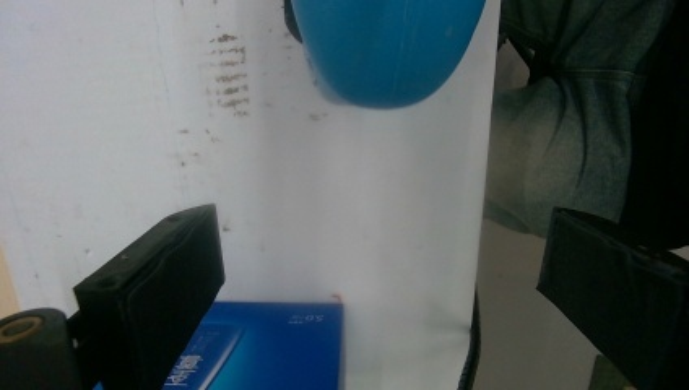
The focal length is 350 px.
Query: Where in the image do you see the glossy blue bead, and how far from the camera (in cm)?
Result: No glossy blue bead visible
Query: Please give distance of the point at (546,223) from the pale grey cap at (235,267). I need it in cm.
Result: Pale grey cap not visible
